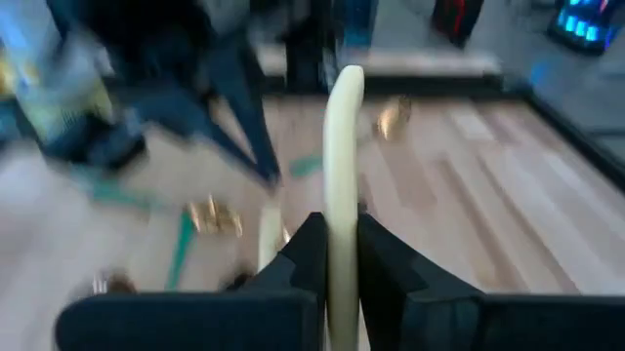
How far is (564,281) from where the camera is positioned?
285 millimetres

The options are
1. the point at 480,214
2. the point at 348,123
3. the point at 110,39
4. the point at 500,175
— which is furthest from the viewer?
the point at 500,175

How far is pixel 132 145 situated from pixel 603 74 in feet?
10.624

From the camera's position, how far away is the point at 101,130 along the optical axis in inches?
7.27

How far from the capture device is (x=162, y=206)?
0.329 m

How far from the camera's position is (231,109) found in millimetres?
183

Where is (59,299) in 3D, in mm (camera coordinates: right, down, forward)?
(-202, 102, 252)

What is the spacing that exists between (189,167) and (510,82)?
53.0cm

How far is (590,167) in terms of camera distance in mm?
409

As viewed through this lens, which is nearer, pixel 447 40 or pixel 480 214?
pixel 480 214

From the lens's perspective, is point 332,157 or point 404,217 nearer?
point 332,157

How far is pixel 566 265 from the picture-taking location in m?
0.297

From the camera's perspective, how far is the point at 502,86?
531 mm

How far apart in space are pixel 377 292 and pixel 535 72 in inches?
114.48

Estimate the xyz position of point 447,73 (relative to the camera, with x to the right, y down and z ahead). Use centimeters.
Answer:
(24.4, -17.8, 56.5)

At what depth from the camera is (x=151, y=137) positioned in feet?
1.354

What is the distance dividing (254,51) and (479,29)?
11.337 ft
